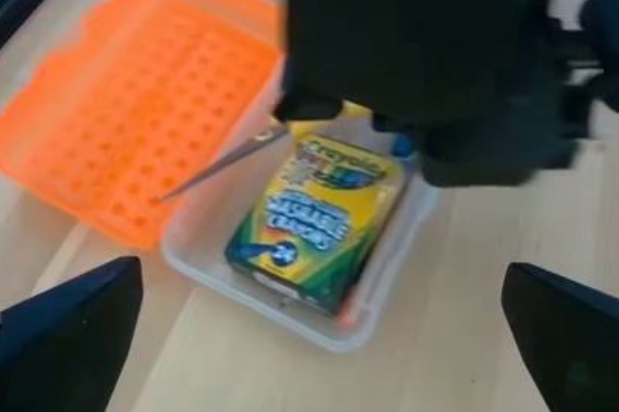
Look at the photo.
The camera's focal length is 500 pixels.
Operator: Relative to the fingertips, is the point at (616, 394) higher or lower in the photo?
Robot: lower
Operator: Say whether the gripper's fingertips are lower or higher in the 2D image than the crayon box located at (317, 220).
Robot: lower
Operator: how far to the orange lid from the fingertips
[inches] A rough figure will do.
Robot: approx. 11 inches
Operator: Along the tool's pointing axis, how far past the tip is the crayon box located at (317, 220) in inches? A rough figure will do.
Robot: approx. 7 inches
